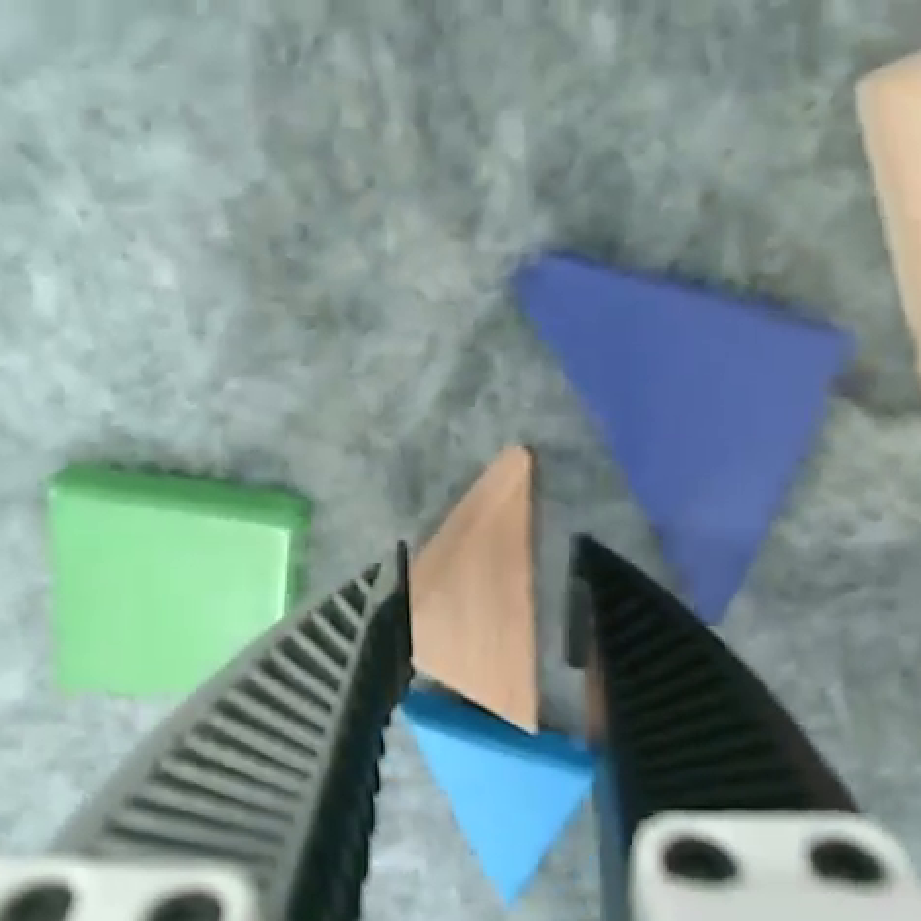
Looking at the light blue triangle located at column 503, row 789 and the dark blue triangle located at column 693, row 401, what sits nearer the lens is the dark blue triangle.
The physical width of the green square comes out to 3.2 cm.
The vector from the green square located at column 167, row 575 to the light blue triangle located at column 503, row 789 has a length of 5.9 cm.
